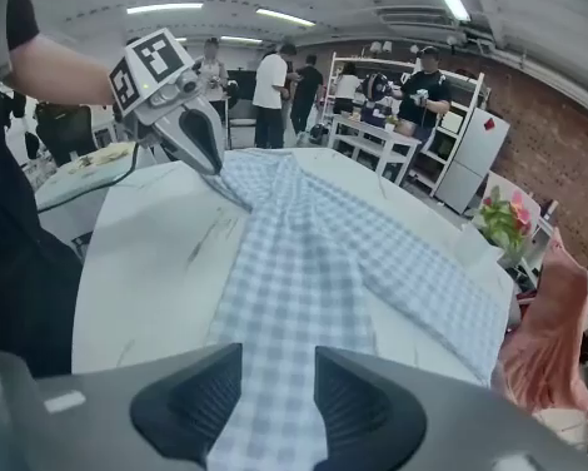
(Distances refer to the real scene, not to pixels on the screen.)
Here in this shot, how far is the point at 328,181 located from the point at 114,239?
1.441 ft

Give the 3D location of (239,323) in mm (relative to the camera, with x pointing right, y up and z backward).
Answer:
(-52, -84, -164)

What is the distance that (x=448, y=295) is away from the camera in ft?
0.727

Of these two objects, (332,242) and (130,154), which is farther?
(130,154)

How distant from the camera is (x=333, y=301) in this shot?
0.651 ft

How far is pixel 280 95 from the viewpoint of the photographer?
165.8 cm

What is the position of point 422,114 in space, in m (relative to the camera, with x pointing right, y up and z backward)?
(1.321, 1.260, -1.588)

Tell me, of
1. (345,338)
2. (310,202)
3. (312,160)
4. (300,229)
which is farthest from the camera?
(312,160)

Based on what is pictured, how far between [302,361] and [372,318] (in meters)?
0.091

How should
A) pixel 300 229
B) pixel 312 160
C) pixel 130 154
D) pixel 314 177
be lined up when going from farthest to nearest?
pixel 130 154 > pixel 312 160 > pixel 314 177 > pixel 300 229

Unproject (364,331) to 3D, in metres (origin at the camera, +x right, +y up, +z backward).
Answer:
(0.075, -0.098, -0.175)

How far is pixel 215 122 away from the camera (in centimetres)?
24.4

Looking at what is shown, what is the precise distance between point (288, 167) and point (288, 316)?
38.7 cm

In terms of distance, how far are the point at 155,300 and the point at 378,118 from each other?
206.0 cm

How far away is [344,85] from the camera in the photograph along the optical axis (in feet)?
11.726

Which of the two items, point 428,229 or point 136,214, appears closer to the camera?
point 136,214

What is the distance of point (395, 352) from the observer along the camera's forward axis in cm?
15.9

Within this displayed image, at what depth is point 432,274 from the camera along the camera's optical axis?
0.248 meters

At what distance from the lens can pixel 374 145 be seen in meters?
1.900

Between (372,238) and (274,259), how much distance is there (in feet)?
0.528

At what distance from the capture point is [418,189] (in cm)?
281.8

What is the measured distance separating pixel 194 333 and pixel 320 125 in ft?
14.151

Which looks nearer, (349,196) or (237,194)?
(237,194)
